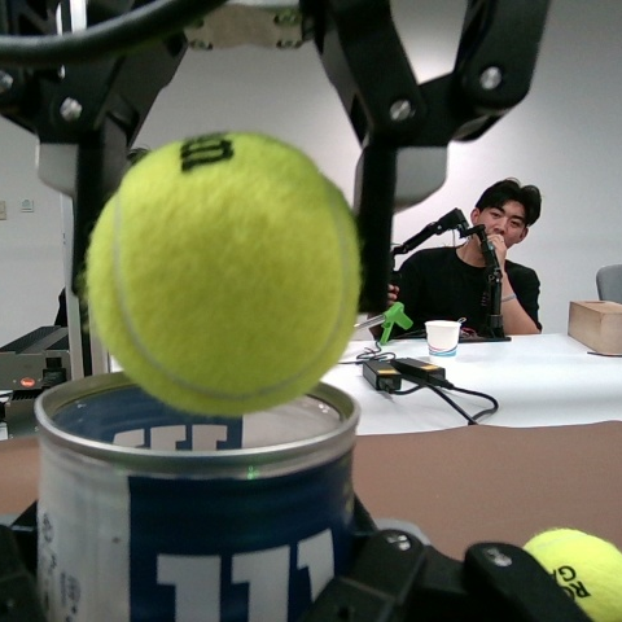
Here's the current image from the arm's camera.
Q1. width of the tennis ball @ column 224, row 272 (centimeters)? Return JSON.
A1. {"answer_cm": 5.5}

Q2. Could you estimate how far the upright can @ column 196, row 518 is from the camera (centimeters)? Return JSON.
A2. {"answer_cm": 8.7}

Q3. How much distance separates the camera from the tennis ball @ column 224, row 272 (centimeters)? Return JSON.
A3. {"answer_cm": 9.1}

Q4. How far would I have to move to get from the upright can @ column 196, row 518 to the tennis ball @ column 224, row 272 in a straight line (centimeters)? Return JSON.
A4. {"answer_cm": 4.3}

